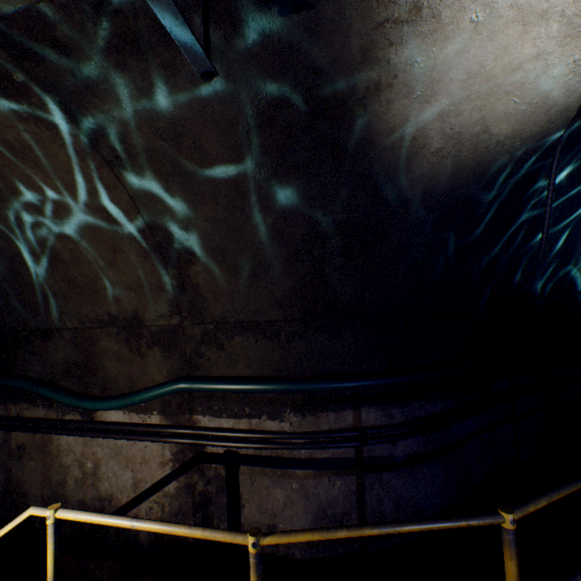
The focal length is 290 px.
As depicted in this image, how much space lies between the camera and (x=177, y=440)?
2.97m

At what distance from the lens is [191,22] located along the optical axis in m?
1.45

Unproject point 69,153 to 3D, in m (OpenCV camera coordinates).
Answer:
(-1.66, -1.03, 2.18)

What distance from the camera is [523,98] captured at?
1948mm

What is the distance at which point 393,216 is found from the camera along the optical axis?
8.04 ft

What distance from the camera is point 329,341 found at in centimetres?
280

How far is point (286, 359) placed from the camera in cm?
280

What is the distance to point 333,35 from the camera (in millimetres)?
1520

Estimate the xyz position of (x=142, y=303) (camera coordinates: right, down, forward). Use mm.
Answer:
(-1562, 139, 3057)

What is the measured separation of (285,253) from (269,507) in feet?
8.08

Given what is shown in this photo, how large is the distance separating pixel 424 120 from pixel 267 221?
1306 mm

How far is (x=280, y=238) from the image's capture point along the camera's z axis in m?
2.47

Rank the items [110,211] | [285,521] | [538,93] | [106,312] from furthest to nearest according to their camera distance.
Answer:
1. [106,312]
2. [285,521]
3. [110,211]
4. [538,93]

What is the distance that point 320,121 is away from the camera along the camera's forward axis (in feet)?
6.23

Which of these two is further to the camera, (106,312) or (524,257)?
(524,257)

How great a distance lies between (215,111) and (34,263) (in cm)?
273

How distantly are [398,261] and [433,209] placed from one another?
1.73 feet

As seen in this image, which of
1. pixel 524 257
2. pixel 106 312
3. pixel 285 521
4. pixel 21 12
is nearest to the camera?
pixel 21 12

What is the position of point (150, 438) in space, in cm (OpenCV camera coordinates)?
(-147, 156, 305)

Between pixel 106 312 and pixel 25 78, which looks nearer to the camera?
pixel 25 78

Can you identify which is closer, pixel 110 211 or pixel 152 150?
pixel 152 150

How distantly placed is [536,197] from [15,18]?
13.7ft

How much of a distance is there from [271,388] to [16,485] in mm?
3637
